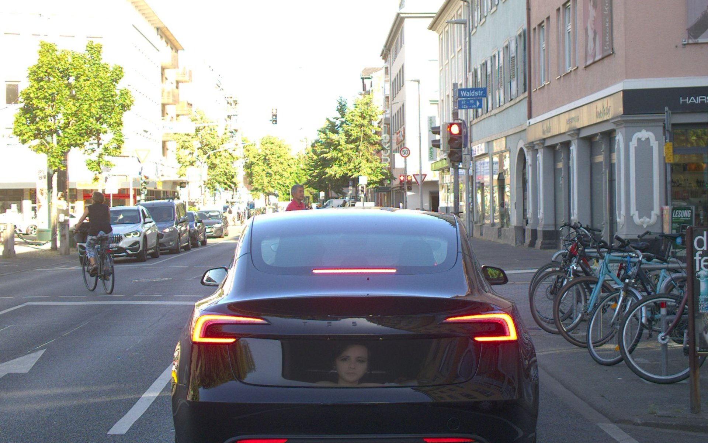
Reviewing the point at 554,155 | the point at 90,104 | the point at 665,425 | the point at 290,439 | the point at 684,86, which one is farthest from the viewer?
the point at 90,104

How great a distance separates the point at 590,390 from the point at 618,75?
20.0 metres

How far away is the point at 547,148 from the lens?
39.0m

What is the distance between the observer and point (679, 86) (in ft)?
88.3

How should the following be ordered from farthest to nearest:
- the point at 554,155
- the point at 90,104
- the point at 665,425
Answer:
the point at 90,104, the point at 554,155, the point at 665,425

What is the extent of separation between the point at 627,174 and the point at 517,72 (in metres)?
17.8

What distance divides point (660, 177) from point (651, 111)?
143cm

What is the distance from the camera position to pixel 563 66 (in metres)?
35.9

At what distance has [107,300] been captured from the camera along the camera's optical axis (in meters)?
19.6

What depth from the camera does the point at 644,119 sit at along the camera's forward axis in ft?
89.0

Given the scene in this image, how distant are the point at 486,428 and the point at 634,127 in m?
22.5

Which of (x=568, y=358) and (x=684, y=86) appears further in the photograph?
(x=684, y=86)

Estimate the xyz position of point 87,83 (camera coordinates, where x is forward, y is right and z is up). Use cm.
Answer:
(4465, -934, 469)

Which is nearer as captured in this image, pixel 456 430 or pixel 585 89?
pixel 456 430

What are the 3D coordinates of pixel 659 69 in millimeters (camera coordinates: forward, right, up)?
(27080, 6590, 3132)

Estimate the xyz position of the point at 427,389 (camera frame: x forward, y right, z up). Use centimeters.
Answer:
(563, 34, -76)

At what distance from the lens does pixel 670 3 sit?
27.0m

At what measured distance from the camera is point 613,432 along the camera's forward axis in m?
8.21

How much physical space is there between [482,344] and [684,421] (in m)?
3.33

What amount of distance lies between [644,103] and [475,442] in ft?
73.4

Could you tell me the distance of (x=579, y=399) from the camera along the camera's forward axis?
9.80 meters

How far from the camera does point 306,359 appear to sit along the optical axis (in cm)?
569

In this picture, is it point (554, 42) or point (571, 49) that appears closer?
point (571, 49)
